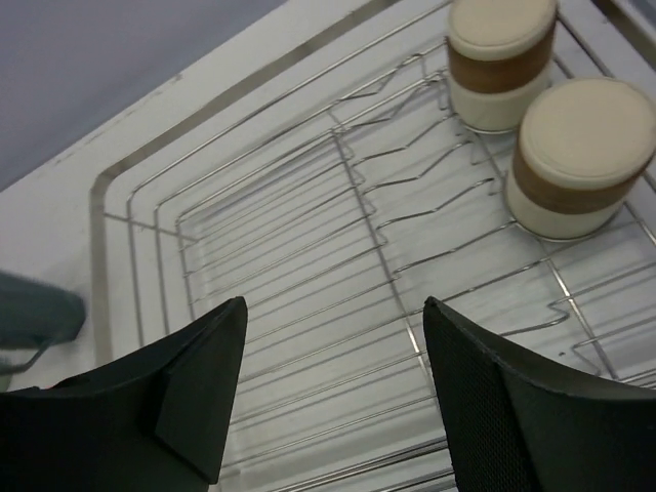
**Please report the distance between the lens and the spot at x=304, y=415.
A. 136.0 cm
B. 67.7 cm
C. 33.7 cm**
C.

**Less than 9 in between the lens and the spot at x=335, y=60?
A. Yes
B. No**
B.

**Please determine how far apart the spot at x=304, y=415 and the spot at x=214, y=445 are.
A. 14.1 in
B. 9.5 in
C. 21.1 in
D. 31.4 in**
B.

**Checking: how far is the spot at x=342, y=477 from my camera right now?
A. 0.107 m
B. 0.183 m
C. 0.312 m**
C.

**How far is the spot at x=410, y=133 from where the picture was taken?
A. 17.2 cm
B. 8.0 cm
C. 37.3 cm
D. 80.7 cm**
C.

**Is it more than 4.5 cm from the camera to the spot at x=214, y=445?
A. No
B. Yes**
B.

